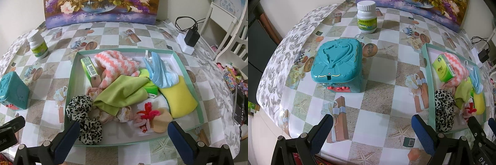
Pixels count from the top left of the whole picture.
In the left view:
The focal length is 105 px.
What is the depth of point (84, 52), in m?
0.262
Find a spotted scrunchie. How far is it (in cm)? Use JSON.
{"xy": [83, 115], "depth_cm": 16.1}
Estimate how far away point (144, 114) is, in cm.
19.0
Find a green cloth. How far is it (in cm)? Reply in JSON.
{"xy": [120, 94], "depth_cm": 18.5}
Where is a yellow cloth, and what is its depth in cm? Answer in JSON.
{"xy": [180, 99], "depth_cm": 20.2}
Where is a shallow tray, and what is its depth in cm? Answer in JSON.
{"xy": [179, 62], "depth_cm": 27.0}
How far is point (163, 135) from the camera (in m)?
0.192
